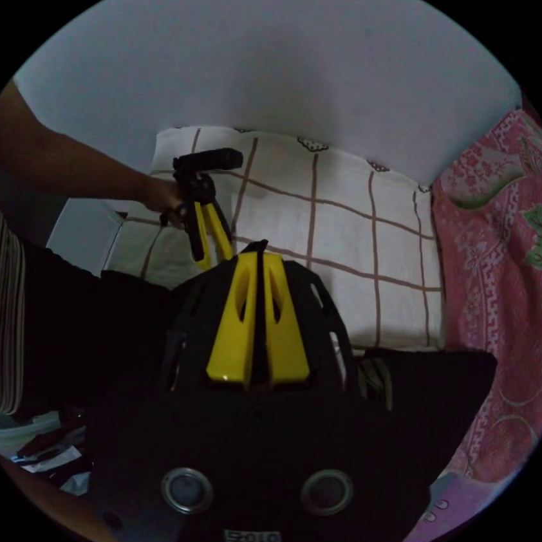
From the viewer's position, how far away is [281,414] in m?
0.043

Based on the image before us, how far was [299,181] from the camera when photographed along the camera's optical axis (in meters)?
0.501

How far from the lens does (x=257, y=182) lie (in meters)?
0.488

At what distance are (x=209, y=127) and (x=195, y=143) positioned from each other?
0.283 feet

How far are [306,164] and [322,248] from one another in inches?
11.41

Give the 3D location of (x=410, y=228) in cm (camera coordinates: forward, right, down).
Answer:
(50.4, 48.1, -15.0)

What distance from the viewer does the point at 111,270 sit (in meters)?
0.403

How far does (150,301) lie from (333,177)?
0.637 meters

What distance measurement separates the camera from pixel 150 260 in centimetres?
41.2

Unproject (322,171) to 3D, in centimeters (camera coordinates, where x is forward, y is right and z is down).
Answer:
(51.6, 16.5, -31.9)

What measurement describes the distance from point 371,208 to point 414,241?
194 mm

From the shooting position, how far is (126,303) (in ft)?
1.189

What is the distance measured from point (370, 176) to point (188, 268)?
655 mm

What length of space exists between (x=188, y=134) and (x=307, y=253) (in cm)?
59.3

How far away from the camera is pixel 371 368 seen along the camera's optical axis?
0.702 ft

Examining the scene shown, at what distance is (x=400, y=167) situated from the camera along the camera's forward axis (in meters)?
0.492

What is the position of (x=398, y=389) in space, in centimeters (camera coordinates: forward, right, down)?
(18.3, 18.5, 16.6)

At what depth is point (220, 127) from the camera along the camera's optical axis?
50.3cm
